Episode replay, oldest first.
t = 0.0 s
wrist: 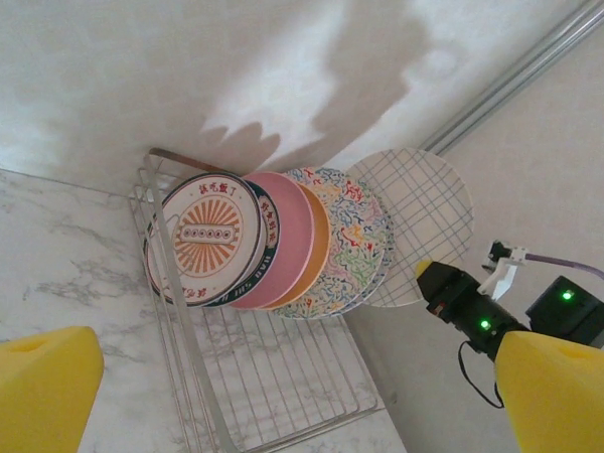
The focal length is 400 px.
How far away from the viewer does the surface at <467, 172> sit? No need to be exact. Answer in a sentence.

The camera sees the surface at <467, 172> at a depth of 75 cm.

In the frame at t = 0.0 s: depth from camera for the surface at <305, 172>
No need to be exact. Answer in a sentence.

The z-distance from the camera to the surface at <305, 172> is 67 cm.

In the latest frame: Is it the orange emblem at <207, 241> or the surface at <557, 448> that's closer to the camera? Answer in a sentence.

When the orange emblem at <207, 241> and the surface at <557, 448> are compared by distance to the camera, the closer is the surface at <557, 448>.

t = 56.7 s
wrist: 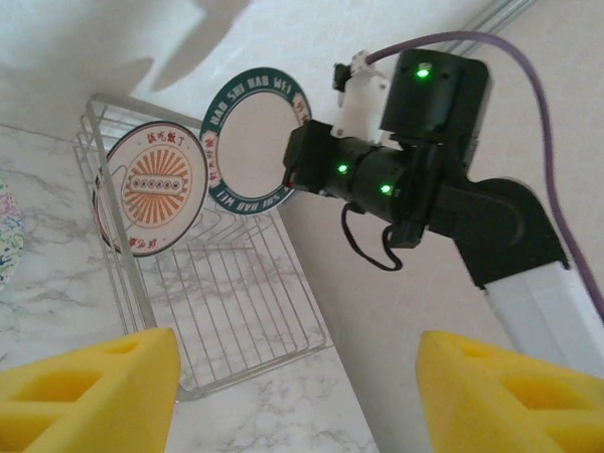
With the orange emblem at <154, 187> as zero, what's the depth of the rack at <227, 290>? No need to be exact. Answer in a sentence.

Taking the orange emblem at <154, 187> as the reference, the rack at <227, 290> is farther away by 14 cm.

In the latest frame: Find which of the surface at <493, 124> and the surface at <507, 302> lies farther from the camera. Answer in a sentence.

Looking at the surface at <493, 124> and the surface at <507, 302>, the one further back is the surface at <493, 124>.

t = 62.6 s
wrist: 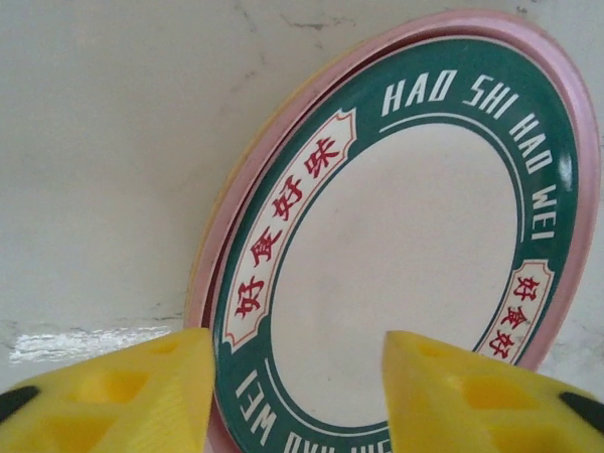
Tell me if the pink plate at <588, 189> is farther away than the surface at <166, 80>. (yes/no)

yes

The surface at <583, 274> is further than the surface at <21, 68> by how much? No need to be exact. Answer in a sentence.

The camera's distance to the surface at <583, 274> is greater than its distance to the surface at <21, 68> by 16 cm.

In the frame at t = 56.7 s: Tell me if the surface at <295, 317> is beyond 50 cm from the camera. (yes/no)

yes

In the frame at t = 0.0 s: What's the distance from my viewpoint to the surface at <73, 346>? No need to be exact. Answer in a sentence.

The range from the camera to the surface at <73, 346> is 8 cm.

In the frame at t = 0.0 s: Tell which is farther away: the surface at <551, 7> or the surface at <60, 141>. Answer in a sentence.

Seen from the camera, of the surface at <551, 7> and the surface at <60, 141> the further one is the surface at <551, 7>.

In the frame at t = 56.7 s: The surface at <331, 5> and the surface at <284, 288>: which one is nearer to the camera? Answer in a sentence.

In the comparison between the surface at <331, 5> and the surface at <284, 288>, the closer to the camera is the surface at <331, 5>.

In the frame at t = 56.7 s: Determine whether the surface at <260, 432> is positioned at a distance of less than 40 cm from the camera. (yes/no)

no

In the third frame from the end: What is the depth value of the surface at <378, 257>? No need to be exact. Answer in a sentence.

The estimated depth of the surface at <378, 257> from the camera is 58 cm.

